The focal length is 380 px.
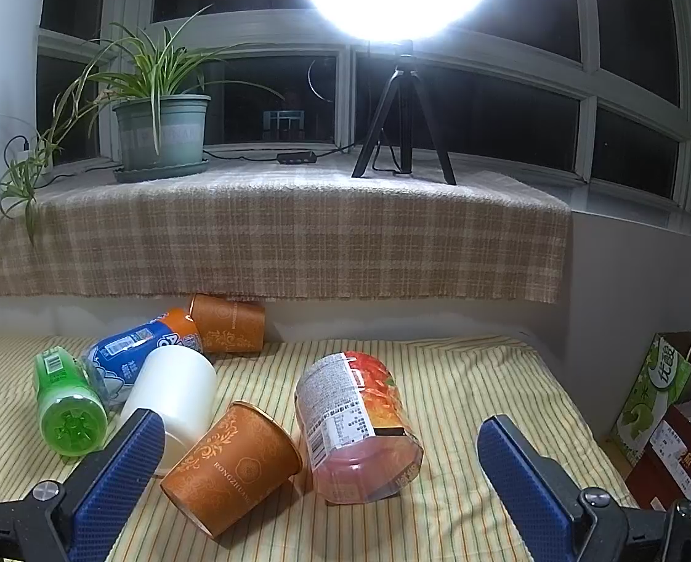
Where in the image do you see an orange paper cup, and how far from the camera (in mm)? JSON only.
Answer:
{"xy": [232, 468], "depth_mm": 214}

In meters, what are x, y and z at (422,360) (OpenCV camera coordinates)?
(0.090, 0.092, 0.430)

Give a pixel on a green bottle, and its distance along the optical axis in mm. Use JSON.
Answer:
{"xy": [66, 403], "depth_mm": 237}

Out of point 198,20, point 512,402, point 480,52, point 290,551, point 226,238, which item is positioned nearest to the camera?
point 290,551

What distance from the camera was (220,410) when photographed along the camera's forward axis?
34.0 centimetres

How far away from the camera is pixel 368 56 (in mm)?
1017

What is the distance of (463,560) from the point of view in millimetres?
201

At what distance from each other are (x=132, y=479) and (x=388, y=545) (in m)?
0.21

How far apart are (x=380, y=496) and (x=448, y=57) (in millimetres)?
1225

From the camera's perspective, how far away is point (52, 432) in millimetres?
227

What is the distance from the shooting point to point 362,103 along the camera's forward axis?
1079 millimetres

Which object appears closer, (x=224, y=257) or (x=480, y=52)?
(x=224, y=257)

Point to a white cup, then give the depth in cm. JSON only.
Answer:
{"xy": [173, 397], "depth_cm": 26.1}

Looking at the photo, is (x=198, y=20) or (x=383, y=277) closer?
(x=383, y=277)

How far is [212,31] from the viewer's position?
0.93 meters

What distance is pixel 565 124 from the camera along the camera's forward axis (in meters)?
1.16

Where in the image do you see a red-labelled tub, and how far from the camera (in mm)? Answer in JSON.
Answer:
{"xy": [355, 428], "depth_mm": 230}

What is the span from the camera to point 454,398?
365mm

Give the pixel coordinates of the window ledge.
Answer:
[254, 237]

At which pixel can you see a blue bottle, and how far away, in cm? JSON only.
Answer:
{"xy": [137, 348], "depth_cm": 32.9}

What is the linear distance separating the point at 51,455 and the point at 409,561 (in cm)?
32.0

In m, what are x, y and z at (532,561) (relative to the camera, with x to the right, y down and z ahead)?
(0.140, 0.197, 0.193)

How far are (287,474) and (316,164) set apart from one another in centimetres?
48.6
